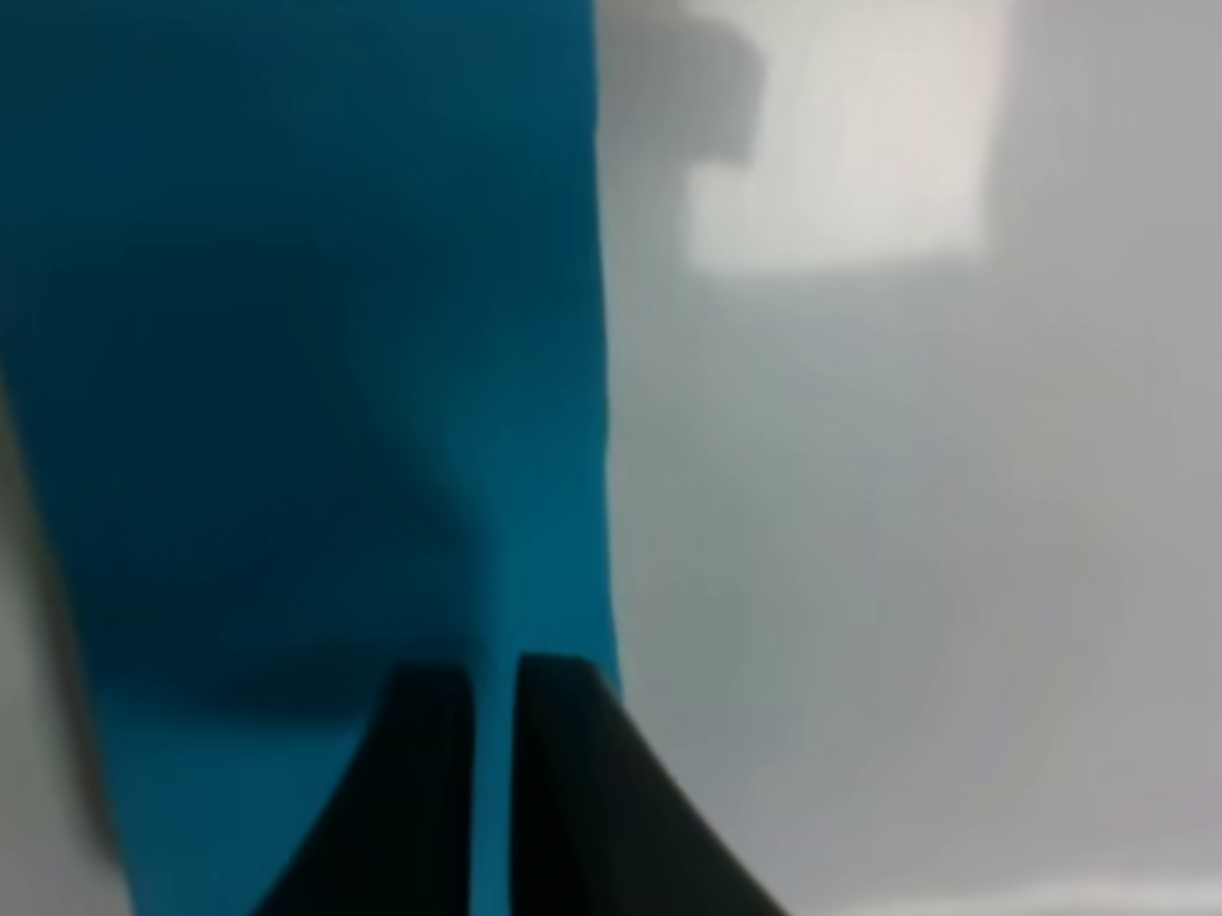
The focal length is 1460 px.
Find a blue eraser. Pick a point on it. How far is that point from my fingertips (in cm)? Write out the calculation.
Where the fingertips would meet: at (496, 820), depth ≈ 12.0 cm
Blue eraser: at (275, 290), depth ≈ 12.1 cm
Forward = object depth - fingertip depth = 12.1 - 12.0 = 0.1 cm
Right of the fingertips ≈ -1.8 cm
Down from the fingertips ≈ -4.3 cm
Distance = sqrt(forward^2 + right^2 + down^2) = sqrt(0.1^2 + (-1.8)^2 + (-4.3)^2) = 4.7 cm
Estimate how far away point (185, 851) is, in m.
0.14
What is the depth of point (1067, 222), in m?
0.13
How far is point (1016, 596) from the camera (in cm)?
14.5
